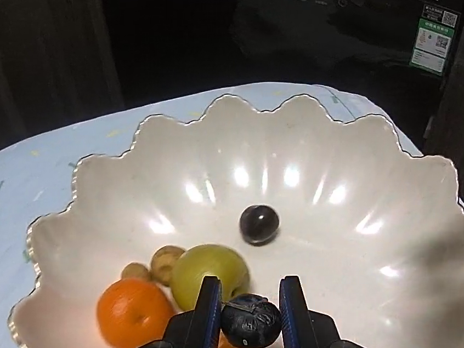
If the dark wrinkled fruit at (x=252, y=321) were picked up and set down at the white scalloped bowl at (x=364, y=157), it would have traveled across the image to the right.
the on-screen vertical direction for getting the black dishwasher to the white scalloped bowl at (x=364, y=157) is down
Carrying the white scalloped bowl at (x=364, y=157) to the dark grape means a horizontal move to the left in the frame.
